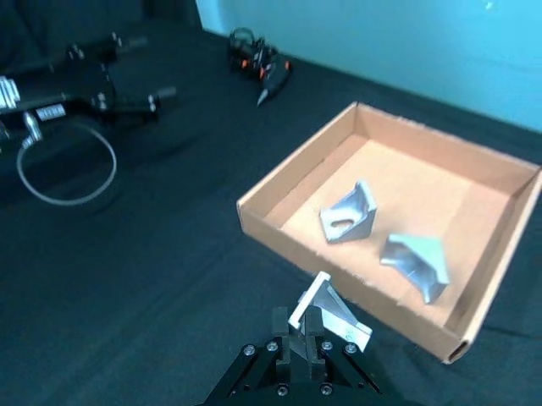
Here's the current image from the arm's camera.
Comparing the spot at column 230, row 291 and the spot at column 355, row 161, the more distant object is the spot at column 355, row 161.
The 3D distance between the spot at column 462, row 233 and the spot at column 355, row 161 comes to 13.2 centimetres.
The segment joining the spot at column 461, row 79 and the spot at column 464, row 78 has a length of 0.6 centimetres.
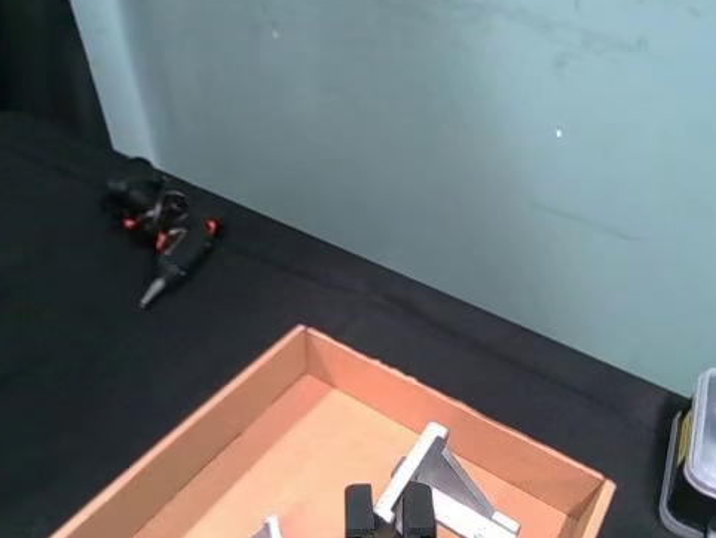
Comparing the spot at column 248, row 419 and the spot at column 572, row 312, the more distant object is the spot at column 572, row 312.
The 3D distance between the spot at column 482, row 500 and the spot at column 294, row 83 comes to 73.2 centimetres.
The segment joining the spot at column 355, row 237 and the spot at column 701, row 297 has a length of 46.4 centimetres.
